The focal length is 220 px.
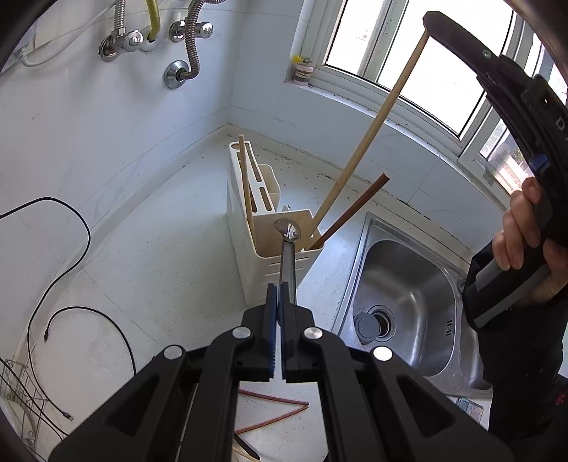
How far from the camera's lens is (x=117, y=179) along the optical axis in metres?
0.328

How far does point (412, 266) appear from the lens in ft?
1.786

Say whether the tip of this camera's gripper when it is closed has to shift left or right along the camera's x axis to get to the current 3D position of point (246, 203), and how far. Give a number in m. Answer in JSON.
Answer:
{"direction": "left", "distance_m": 0.038}

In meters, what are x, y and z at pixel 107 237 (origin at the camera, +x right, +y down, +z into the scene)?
(-0.361, -0.002, 0.348)

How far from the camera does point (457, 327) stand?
405 millimetres

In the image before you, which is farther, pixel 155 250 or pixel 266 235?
pixel 155 250

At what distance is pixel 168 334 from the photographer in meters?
0.287

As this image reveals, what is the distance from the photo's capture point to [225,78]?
17.81 inches

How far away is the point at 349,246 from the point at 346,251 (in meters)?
0.019

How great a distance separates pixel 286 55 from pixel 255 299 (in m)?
0.541

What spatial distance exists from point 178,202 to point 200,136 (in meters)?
0.213

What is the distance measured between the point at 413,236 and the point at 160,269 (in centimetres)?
62.2

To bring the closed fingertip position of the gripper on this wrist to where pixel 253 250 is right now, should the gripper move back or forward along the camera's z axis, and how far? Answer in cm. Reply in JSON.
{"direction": "forward", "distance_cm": 8.3}

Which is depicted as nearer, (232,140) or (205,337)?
(205,337)

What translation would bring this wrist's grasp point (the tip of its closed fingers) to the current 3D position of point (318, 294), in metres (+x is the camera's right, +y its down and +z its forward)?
(0.069, 0.066, 0.253)

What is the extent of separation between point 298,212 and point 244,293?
0.541 feet

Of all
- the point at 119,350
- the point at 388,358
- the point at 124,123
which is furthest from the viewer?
the point at 124,123

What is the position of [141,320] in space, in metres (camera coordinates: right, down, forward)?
(-0.229, 0.133, 0.287)

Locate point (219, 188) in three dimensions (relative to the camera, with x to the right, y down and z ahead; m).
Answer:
(-0.143, -0.115, 0.483)

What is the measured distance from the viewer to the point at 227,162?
54.3 cm

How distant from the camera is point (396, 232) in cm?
52.6

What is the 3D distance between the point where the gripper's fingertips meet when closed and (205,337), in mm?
238

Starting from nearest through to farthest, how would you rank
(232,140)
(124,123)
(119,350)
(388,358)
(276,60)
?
(388,358), (119,350), (124,123), (276,60), (232,140)

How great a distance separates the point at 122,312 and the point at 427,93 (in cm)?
85.8

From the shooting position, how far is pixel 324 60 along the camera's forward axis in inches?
16.94

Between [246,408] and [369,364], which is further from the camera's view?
[246,408]

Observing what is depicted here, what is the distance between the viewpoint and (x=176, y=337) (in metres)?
0.289
